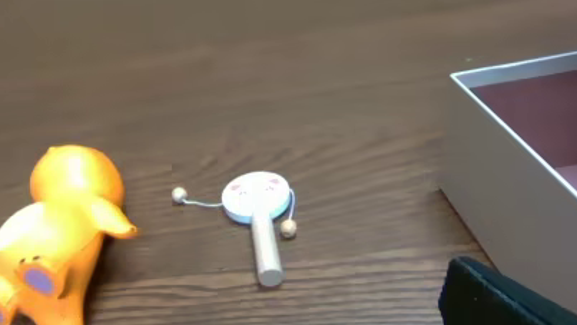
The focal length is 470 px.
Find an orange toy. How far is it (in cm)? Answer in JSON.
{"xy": [47, 242], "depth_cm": 24.7}
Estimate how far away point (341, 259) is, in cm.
28.9
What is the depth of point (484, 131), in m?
0.25
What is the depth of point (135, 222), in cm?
35.2
